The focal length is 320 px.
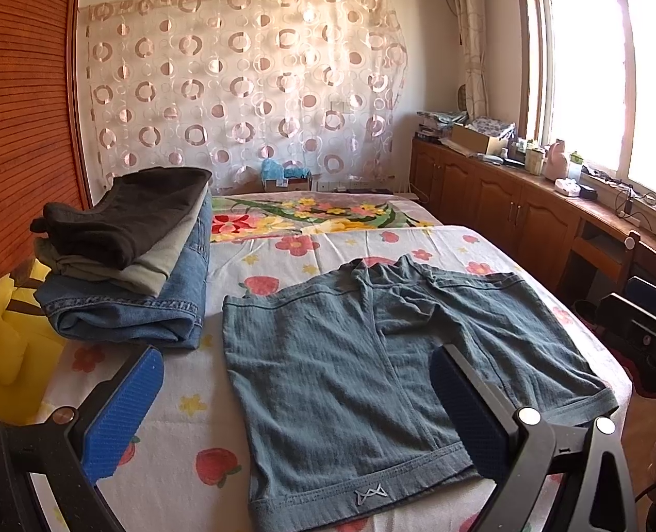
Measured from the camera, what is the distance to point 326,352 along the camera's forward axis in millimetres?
303

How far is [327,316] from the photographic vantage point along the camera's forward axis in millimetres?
349

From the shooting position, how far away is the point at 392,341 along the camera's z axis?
32.6cm

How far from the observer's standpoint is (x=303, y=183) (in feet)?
6.50

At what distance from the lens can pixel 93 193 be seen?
179.9 cm

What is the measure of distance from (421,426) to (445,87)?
252.3cm

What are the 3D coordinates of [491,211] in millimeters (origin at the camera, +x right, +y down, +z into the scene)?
(927, -301, 1619)

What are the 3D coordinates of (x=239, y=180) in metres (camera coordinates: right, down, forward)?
(-0.598, -0.584, 2.061)

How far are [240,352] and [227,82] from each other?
1.98 metres

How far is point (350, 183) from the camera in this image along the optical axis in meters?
2.25

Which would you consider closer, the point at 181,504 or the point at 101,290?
the point at 181,504

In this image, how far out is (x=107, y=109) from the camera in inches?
60.97

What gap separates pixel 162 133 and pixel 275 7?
1.14m

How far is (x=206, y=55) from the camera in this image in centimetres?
158.9

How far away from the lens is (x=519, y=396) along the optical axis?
0.853 ft

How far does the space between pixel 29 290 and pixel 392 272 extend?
2.142 feet

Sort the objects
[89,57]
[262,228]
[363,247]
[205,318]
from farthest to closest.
[89,57]
[262,228]
[363,247]
[205,318]

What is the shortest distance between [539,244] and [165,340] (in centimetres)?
159.2

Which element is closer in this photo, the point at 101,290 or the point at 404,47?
the point at 101,290

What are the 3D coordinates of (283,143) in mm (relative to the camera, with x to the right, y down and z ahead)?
(-289, -824, 2030)

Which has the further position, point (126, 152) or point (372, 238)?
point (126, 152)

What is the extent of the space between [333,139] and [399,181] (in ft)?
2.03

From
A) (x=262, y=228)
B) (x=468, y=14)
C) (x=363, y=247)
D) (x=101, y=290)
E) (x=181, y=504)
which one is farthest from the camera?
(x=468, y=14)
